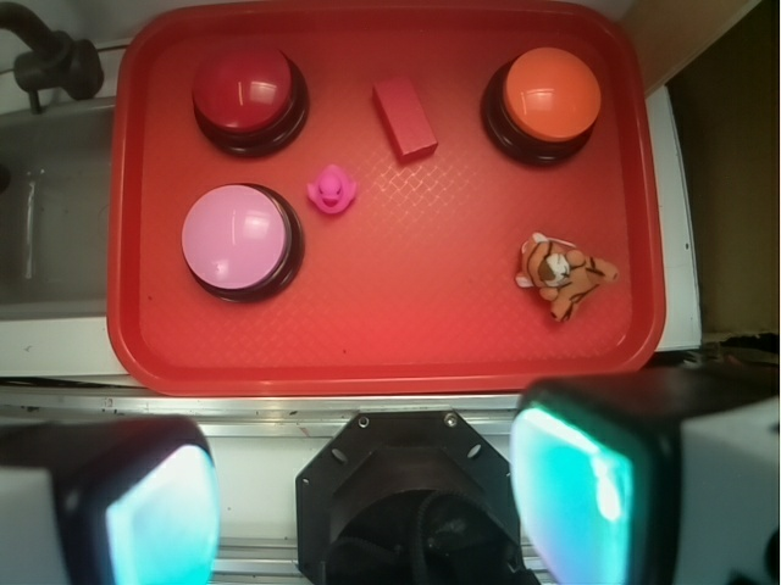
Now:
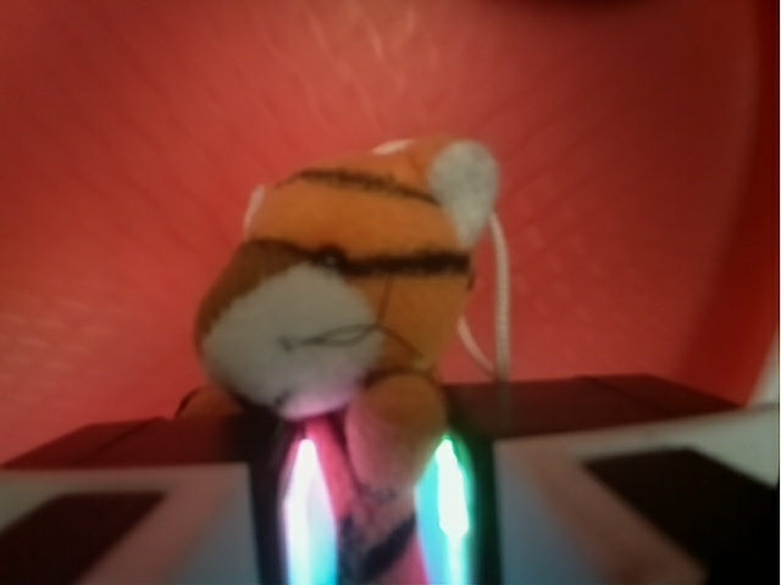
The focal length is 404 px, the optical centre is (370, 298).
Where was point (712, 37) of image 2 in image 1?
[604, 153]
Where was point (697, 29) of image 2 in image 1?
[598, 152]
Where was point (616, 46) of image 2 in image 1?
[572, 166]
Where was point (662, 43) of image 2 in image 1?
[587, 160]
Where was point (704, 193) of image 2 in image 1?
[620, 202]
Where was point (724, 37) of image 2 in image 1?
[609, 151]
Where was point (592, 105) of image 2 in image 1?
[570, 185]
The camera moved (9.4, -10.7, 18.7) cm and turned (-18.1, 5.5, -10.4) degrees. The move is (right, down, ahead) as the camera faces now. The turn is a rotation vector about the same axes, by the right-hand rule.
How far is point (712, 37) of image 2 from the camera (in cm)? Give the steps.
In image 1: (604, 153)
Lens distortion: too large to triangulate
Depth ≈ 9.0 cm
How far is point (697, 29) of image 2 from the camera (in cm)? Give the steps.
In image 1: (598, 152)
Lens distortion: too large to triangulate
Depth ≈ 8.9 cm
